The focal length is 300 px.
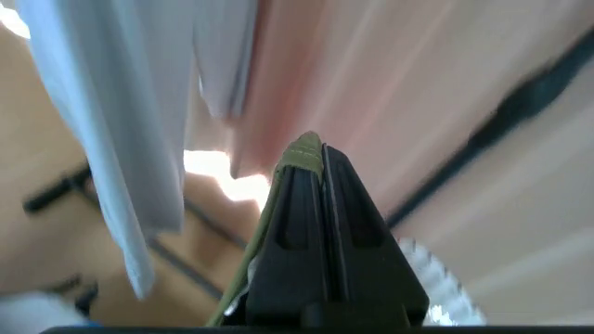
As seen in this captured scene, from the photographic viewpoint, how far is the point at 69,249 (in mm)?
731

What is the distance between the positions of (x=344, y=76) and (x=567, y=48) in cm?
29.5

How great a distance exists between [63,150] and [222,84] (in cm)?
57.3

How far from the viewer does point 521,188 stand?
1.671 ft

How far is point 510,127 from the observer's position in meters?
0.452

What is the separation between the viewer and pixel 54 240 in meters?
0.732

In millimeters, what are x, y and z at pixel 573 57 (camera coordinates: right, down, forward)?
(346, -139, 372)

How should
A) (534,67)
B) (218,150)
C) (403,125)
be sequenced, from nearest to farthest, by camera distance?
(534,67) < (403,125) < (218,150)

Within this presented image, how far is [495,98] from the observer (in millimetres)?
439

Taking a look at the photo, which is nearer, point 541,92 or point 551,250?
point 541,92

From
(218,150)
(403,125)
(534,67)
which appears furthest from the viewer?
(218,150)

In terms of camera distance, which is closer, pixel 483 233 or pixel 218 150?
pixel 483 233

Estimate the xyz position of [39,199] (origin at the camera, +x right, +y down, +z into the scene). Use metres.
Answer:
(-0.671, 0.083, 0.775)

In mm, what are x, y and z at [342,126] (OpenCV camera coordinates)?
(90, -81, 590)

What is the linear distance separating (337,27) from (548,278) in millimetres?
647

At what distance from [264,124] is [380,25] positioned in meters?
0.331

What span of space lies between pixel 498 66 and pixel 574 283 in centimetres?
48.6

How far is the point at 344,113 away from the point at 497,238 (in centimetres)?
39.6

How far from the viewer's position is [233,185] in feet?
2.972

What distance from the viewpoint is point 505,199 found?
534 millimetres

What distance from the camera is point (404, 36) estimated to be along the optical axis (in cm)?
44.1

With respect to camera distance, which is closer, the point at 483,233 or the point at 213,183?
the point at 483,233

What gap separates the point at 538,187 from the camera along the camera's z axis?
49.5 cm
